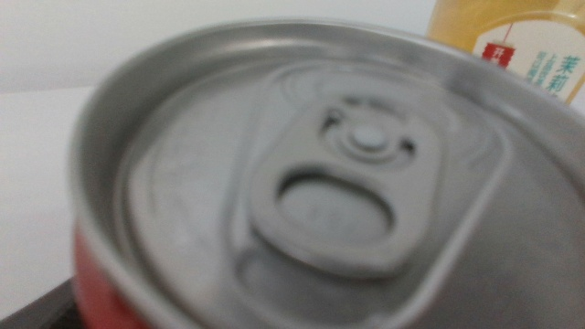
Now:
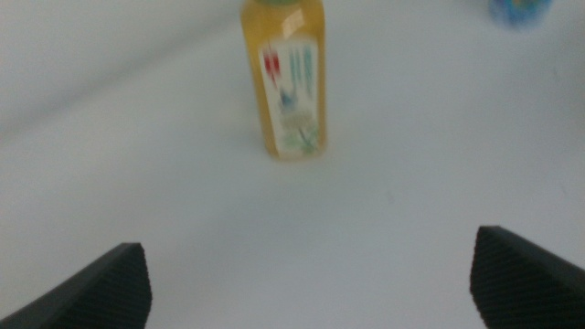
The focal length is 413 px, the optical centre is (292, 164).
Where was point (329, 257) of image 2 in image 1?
out of view
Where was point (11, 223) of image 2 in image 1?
out of view
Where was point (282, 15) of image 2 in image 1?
out of view
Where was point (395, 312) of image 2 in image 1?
out of view
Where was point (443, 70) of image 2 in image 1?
out of view
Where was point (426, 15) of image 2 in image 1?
out of view
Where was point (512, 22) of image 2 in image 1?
out of view
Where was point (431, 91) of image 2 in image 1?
out of view
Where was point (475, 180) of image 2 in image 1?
out of view
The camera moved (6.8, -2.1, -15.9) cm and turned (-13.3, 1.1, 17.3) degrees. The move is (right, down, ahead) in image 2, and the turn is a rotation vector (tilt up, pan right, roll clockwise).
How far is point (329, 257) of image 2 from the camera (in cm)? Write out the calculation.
Match in image 1: out of view, so can't triangulate
Depth ≈ 33.6 cm
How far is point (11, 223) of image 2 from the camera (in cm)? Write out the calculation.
Match in image 1: out of view, so can't triangulate
Depth ≈ 38.3 cm
